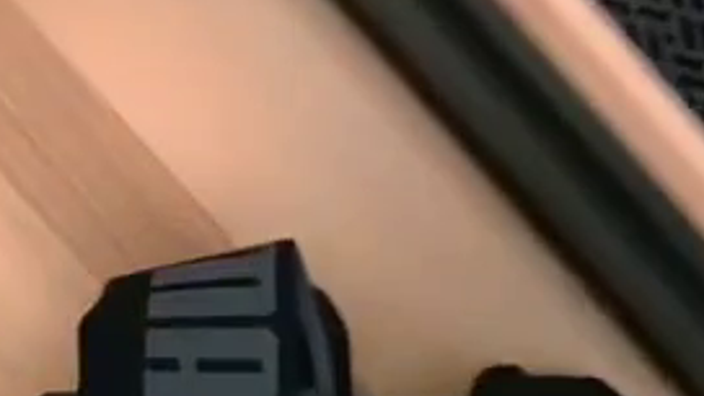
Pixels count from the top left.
Of the point at (456, 252) and the white-lettered label near (210, 368), which lies nearer to the camera? The white-lettered label near (210, 368).
What's the distance from my viewpoint to the point at (415, 102)? No need to be exact. 197 mm.
does the point at (485, 366) exceed 460 mm in distance from the camera
(Y/N) N.
